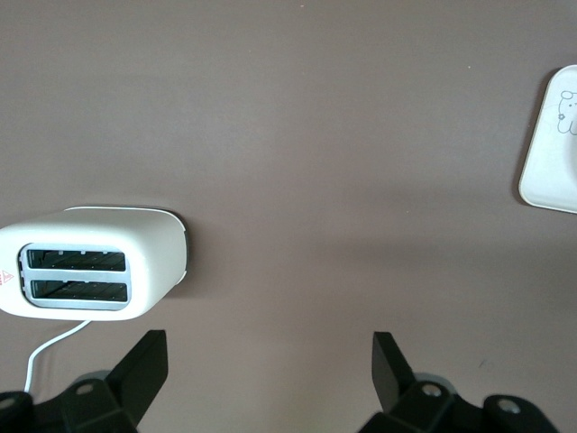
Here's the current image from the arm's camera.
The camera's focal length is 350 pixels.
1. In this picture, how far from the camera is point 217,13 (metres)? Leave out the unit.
0.537
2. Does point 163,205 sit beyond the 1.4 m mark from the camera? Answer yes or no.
no
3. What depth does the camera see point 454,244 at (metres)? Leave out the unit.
0.593
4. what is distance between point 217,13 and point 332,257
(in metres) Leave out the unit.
0.430
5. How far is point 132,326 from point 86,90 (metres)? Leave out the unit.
0.409
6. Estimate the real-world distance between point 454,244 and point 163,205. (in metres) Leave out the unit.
0.499
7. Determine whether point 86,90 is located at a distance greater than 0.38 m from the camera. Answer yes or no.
yes
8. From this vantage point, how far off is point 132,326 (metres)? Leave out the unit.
0.629
